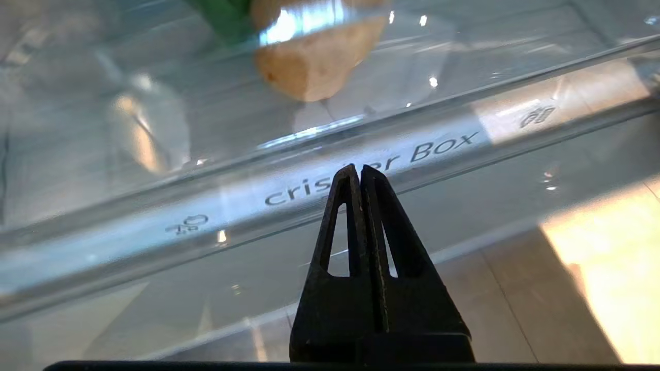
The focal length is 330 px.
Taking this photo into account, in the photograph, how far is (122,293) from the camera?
186 millimetres

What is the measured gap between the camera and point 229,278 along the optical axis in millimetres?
196

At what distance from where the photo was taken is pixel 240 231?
19.6cm

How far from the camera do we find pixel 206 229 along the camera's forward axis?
0.188 m

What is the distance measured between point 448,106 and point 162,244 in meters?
0.186

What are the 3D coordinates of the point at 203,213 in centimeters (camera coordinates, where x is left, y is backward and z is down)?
(7.0, -18.1, 1.5)

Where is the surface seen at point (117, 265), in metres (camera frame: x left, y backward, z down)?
(0.119, -0.183, 0.044)

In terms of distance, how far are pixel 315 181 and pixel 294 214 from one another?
28mm

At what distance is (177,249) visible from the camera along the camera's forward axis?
0.189m

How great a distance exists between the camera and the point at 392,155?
193mm

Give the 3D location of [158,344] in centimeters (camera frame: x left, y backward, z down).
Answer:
(9.5, -18.2, 8.8)

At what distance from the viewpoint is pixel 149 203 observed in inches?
6.75

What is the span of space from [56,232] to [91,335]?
6.0cm

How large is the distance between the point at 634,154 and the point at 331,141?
235mm

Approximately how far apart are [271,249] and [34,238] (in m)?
0.123

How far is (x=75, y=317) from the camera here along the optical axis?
0.597ft

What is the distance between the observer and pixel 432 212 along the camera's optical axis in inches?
8.90

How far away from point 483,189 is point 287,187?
14.0 centimetres
